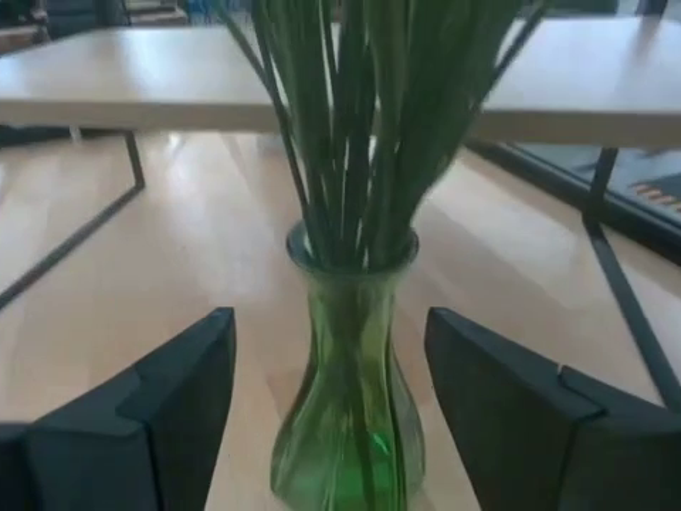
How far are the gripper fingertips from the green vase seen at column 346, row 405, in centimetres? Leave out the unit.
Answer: 5.8
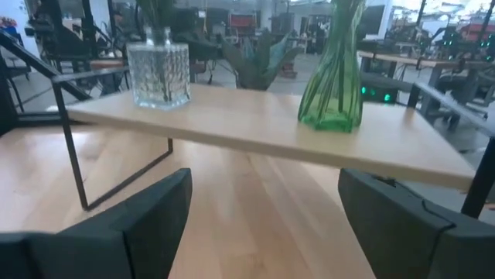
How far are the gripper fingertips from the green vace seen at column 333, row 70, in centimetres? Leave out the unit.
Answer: 17.9
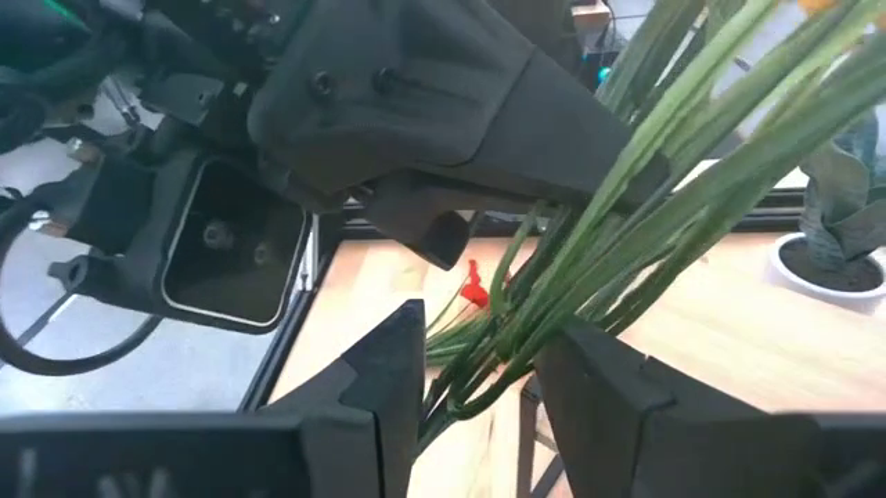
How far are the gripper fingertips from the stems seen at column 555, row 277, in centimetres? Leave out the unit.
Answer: 2.3
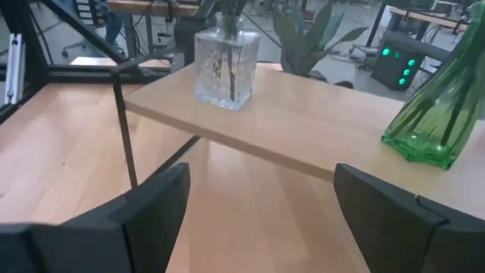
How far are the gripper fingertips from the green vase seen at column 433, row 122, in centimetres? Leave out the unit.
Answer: 18.8
